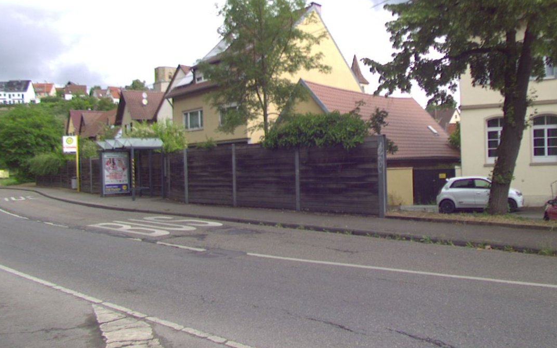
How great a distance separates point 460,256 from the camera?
8475mm

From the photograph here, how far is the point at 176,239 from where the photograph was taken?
11.9 meters

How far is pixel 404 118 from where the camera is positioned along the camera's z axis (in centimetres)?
3509

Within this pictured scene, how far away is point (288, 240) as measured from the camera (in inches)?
432

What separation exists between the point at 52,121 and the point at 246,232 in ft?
149

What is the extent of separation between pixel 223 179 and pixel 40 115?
131 feet

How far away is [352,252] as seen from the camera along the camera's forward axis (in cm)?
930

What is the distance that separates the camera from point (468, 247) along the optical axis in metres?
9.31

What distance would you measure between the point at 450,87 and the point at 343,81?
24.1 m

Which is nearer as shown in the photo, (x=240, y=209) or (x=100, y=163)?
(x=240, y=209)

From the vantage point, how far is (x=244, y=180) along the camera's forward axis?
17.3 meters

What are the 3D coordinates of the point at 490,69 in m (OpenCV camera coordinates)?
(6.11, -2.94, 14.80)

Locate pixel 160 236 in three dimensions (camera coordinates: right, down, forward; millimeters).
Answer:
(-2834, 1457, 12653)

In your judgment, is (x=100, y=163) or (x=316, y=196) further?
(x=100, y=163)

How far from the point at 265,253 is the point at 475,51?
901cm

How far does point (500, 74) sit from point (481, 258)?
7.63 metres

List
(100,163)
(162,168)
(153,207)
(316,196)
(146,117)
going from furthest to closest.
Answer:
(146,117) > (100,163) > (162,168) > (153,207) > (316,196)

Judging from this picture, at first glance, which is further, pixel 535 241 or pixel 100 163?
pixel 100 163

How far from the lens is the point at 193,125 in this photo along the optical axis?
38337mm

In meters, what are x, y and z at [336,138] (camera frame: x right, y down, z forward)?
(1.56, -0.93, 13.83)

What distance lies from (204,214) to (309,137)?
4151mm

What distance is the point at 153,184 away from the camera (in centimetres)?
2528

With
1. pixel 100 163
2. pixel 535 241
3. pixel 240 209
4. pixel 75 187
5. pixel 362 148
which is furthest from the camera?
pixel 75 187
